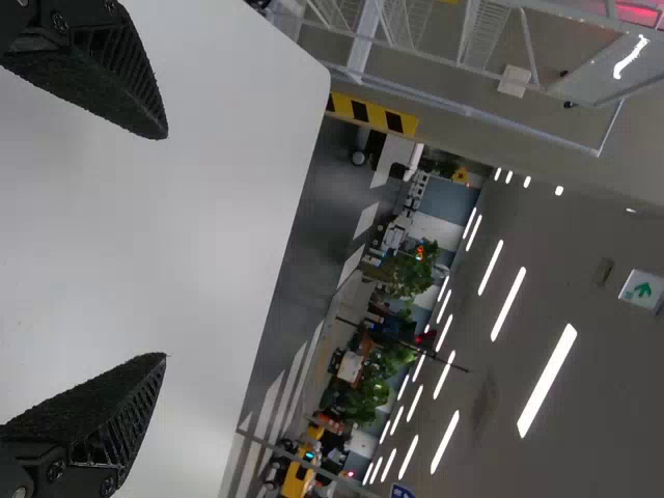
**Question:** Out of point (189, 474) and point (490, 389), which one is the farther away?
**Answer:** point (490, 389)

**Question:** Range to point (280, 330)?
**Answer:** 4.38m

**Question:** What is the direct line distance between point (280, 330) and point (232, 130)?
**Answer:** 4.16m

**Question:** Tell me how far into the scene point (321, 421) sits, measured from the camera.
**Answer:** 8.52m

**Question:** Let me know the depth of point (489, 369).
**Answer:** 6.15m

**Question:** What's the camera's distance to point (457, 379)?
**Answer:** 7.84m

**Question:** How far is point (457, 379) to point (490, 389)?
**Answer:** 2.15m

